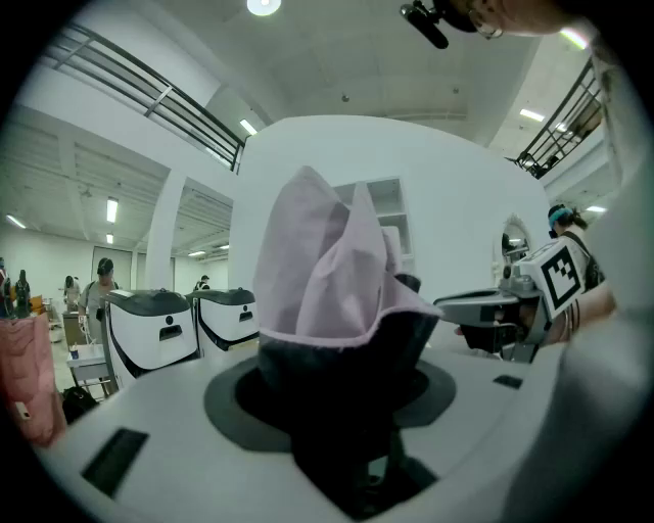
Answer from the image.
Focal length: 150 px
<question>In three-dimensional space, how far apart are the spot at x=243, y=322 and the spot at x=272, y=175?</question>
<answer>About 1.68 m.</answer>
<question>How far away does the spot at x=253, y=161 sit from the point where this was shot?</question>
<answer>About 1.87 m.</answer>
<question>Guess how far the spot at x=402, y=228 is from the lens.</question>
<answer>About 1.08 m.</answer>
